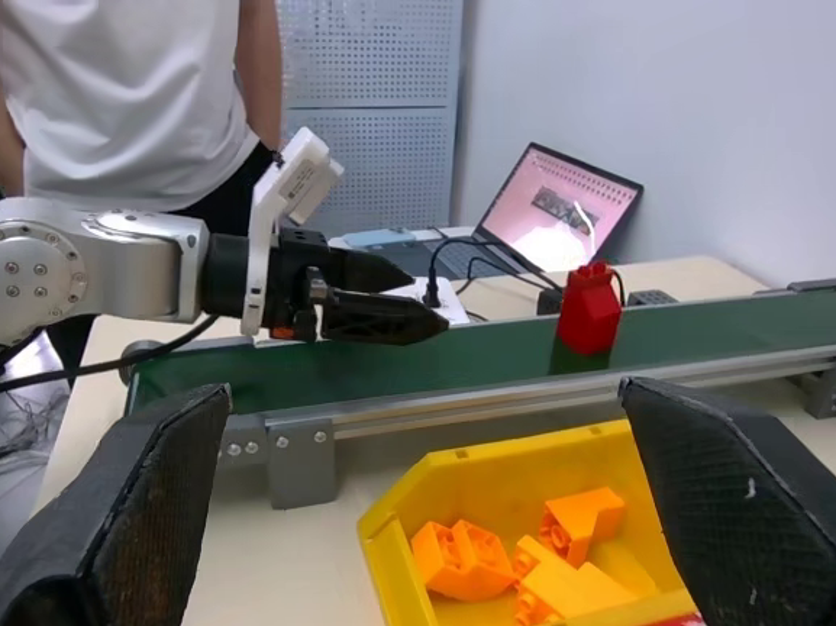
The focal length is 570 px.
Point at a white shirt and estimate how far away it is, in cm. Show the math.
Position in the image: (123, 97)
Edge pixels: (7, 105), (242, 105)
Span in the image = 242 - 7 = 235 px
Actual span ≈ 31.4 cm
Depth = focal length * actual span / span in the image = 570 * 31.4 / 235 = 76.2 cm
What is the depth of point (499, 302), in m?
0.662
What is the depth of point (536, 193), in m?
1.120
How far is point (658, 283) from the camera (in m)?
0.714
